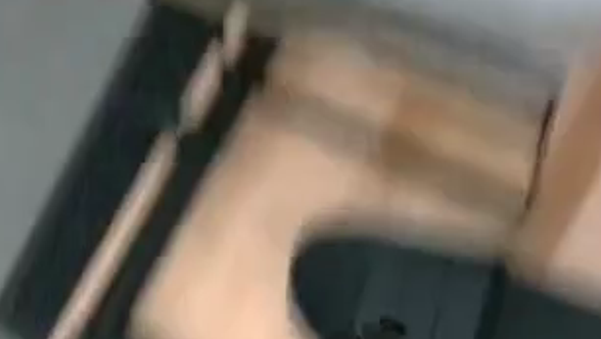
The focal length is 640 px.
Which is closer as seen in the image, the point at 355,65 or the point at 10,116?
the point at 355,65

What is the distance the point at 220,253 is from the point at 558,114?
23.6 centimetres

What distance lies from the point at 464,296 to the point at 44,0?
1659 millimetres

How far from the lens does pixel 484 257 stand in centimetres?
33.3

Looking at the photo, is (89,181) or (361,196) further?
(89,181)

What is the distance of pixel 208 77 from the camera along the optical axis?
468 mm

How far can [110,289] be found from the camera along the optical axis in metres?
0.436

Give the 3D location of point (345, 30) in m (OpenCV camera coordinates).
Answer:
(0.019, -0.058, 0.277)

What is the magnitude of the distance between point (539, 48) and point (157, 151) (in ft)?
0.975

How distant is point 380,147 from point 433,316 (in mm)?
134

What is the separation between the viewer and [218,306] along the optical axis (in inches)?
16.65

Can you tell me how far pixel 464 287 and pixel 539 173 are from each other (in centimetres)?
10.6

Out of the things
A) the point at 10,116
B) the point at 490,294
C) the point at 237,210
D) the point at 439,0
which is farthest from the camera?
the point at 10,116

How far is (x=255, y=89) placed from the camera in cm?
46.2

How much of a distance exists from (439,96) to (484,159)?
52 millimetres

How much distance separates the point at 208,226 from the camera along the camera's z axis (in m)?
0.442

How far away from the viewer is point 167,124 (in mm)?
466

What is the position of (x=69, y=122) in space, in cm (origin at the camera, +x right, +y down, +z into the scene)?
(-57.3, -11.4, 158.5)

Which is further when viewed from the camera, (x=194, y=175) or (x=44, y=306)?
(x=44, y=306)

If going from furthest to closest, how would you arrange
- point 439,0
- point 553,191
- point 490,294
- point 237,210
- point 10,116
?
point 10,116
point 237,210
point 553,191
point 490,294
point 439,0

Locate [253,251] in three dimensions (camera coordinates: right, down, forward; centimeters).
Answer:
(-3.2, 5.6, 42.8)

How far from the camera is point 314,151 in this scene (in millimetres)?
437

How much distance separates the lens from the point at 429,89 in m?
0.427
